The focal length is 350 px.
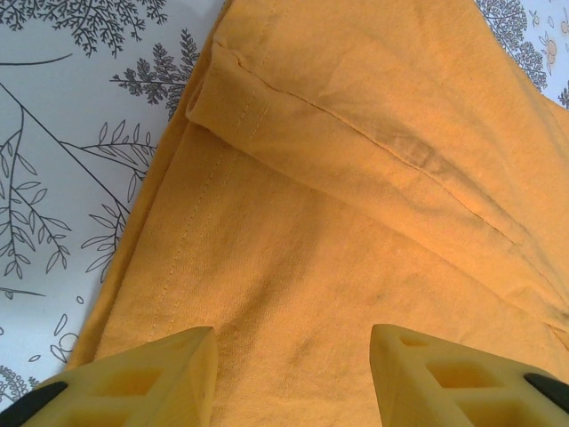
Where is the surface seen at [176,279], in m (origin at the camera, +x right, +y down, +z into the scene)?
(-0.041, 0.024, 0.126)

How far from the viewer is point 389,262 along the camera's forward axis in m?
0.175

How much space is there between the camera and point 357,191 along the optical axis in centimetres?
16.5

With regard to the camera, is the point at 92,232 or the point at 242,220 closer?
the point at 92,232

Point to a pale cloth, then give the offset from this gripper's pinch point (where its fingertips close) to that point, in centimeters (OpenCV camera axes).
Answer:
(62,133), offset (-7.5, -6.0, 1.8)

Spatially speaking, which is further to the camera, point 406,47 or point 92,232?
point 406,47

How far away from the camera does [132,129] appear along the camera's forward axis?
121mm

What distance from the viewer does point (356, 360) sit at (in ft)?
0.546

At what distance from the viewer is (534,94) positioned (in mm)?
224

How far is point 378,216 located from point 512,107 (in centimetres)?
12.2

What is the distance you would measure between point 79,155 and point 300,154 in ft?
0.266

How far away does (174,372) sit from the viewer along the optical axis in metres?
0.067

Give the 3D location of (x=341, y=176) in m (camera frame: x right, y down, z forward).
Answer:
(0.025, -0.017, 0.159)

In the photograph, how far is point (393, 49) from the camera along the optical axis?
0.175m

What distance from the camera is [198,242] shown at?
130 mm

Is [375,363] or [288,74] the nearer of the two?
[375,363]

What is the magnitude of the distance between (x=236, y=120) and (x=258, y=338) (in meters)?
0.087

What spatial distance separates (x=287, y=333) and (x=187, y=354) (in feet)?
0.263
